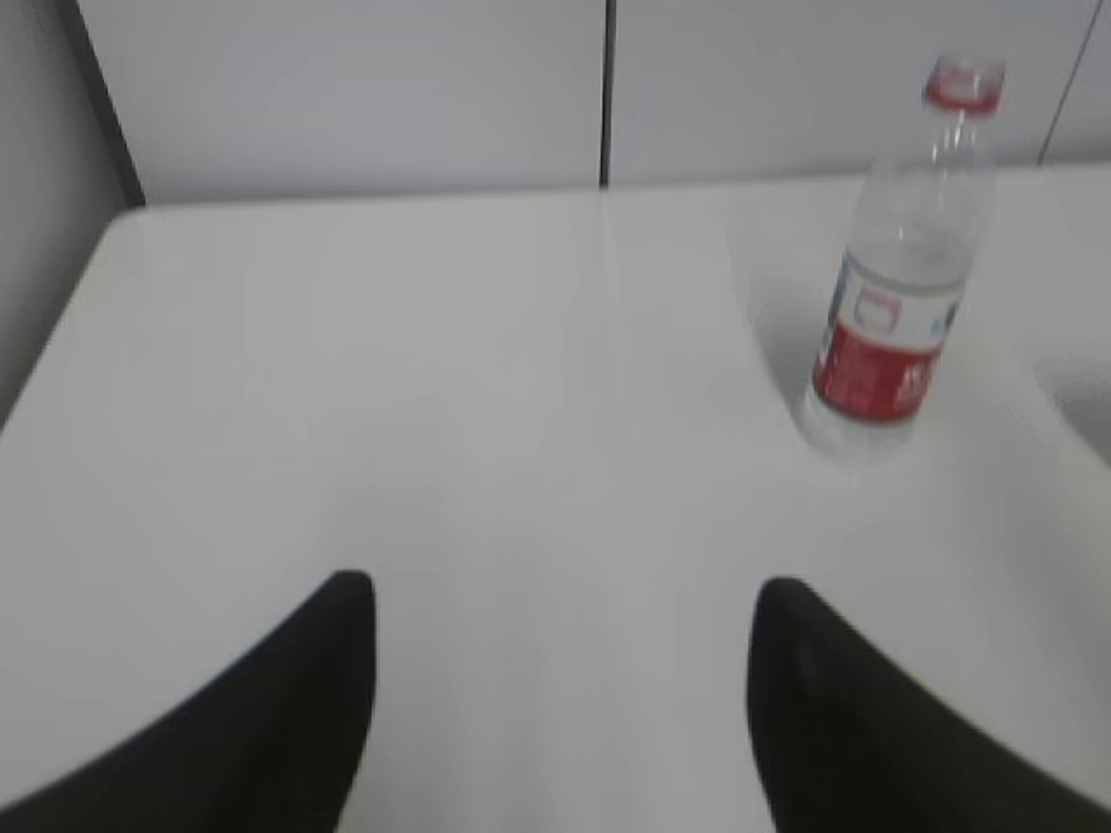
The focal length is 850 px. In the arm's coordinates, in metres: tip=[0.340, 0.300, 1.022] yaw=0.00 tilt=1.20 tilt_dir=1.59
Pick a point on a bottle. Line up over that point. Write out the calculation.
Bottle: pixel (924, 209)
Spot straight below the gripper: below the picture
Gap right in the picture: about 0.162 m
Gap up in the picture: about 0.287 m
Picture right, in the arm's axes = (cos(yaw), sin(yaw)) = (cos(0.00), sin(0.00)) = (1.000, 0.000)
Picture up, in the arm's axes = (-sin(yaw), cos(yaw)) = (0.000, 1.000)
Move = gap right * picture right + gap up * picture up = 0.162 * (1.000, 0.000) + 0.287 * (0.000, 1.000) = (0.162, 0.287) m
Target = tip + move = (0.340, 0.300) + (0.162, 0.287) = (0.502, 0.587) m
Distance to move = sqrt(0.162^2 + 0.287^2) = 0.330 m
Already lined up (within 0.02 m)? 0.330 >= 0.02, so no
